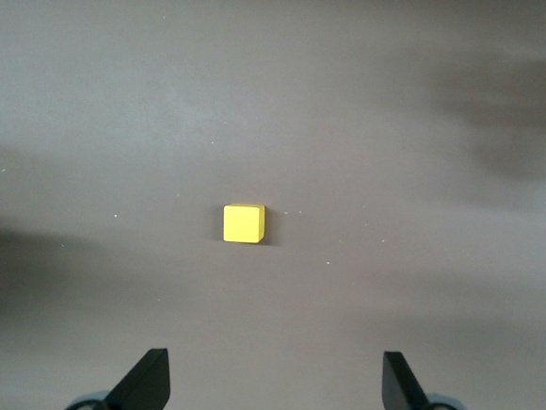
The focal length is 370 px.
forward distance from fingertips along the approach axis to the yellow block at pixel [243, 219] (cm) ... 33.8
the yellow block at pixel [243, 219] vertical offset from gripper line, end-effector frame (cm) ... up 3.3
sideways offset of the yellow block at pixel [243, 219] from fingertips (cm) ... left 6.8
